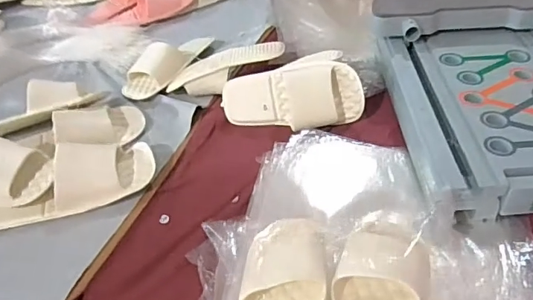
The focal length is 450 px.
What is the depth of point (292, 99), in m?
0.717
